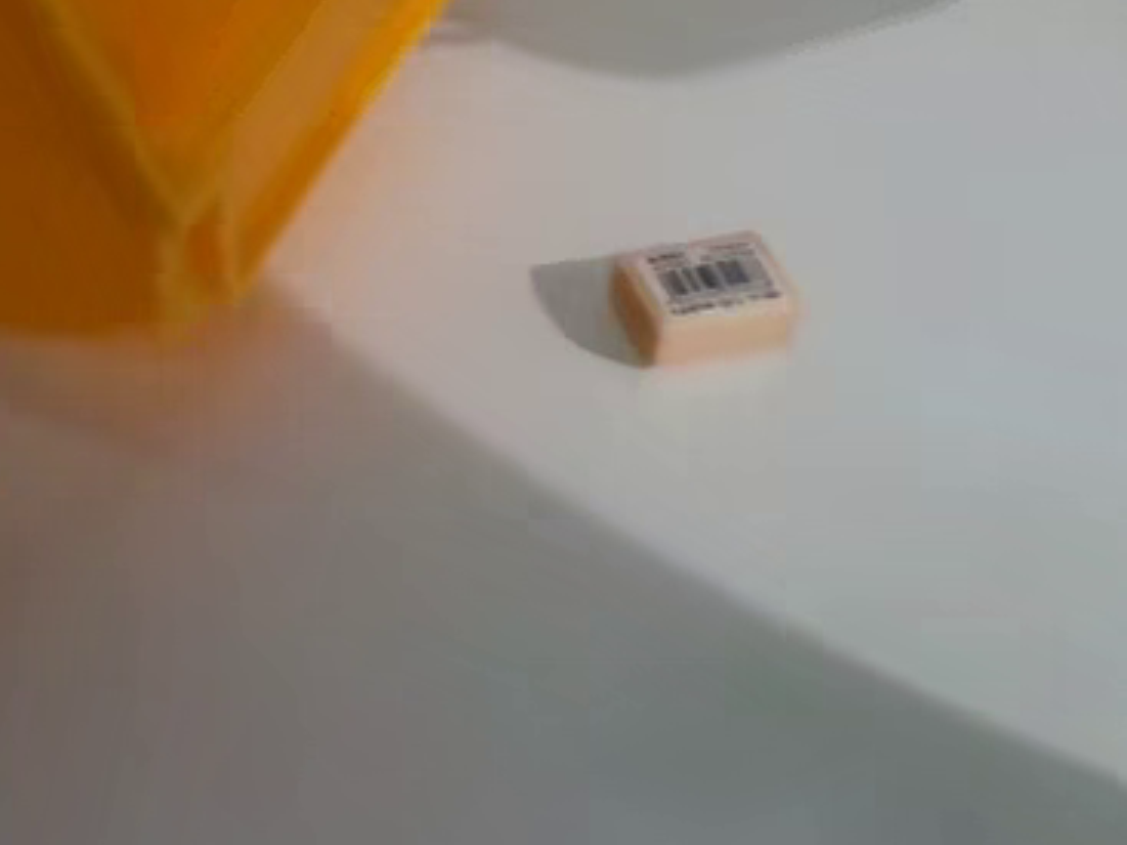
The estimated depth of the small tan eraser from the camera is 0.36 m.
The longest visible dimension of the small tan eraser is 0.03 m.
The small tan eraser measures 0.02 m across.
